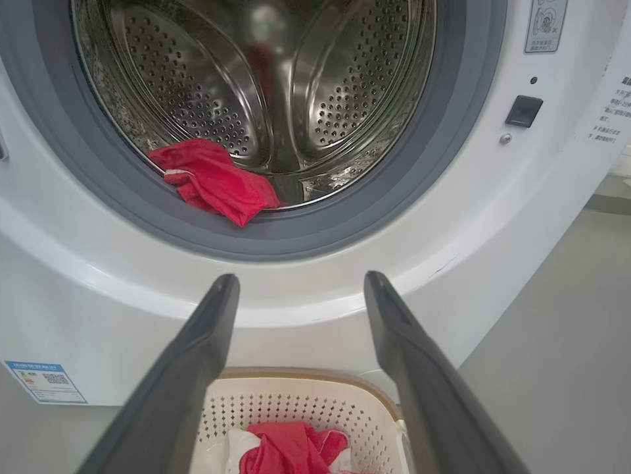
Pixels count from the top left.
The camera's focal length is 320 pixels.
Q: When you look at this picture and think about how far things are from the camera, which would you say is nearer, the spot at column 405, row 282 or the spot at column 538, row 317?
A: the spot at column 405, row 282
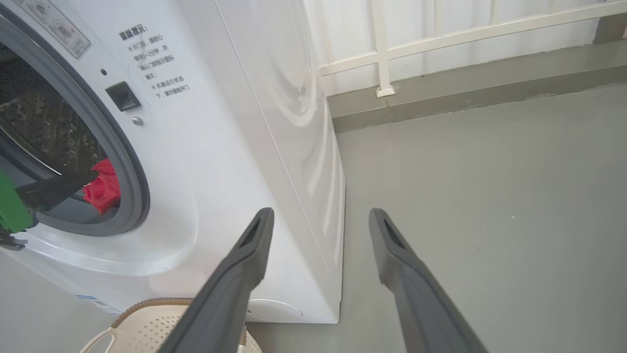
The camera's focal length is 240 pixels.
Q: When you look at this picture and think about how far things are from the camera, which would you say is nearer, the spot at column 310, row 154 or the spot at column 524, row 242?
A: the spot at column 310, row 154
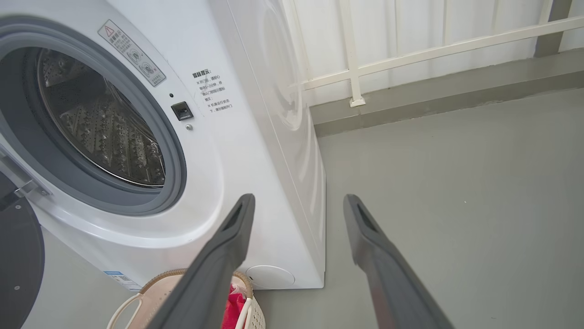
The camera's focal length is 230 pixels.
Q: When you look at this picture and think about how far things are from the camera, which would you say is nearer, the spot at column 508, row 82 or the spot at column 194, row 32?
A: the spot at column 194, row 32
